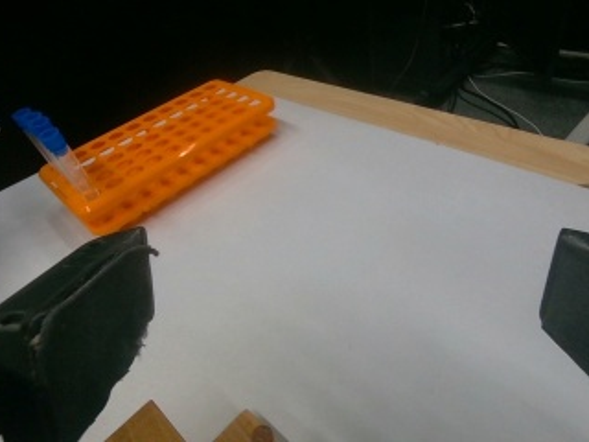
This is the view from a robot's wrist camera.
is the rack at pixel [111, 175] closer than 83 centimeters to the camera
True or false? true
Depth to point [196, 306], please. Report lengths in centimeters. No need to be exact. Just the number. 32
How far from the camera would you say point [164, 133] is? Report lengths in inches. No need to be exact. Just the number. 17
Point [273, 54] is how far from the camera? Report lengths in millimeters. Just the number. 1560
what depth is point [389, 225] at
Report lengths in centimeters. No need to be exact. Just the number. 35
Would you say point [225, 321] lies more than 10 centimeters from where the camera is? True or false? true
